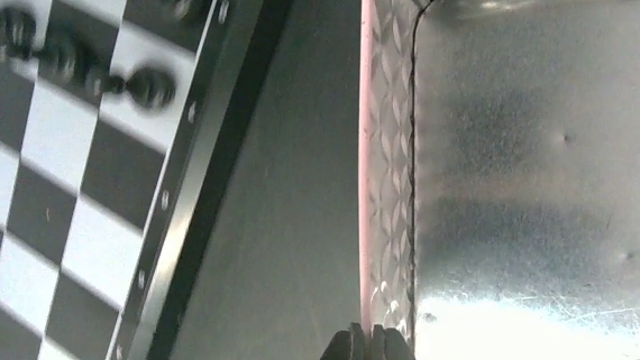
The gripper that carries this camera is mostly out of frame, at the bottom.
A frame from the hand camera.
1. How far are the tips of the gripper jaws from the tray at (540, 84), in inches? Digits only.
3.1
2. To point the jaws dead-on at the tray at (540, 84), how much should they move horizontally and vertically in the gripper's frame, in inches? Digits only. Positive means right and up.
(1.8, 1.9)
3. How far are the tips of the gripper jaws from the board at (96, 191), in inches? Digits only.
4.6
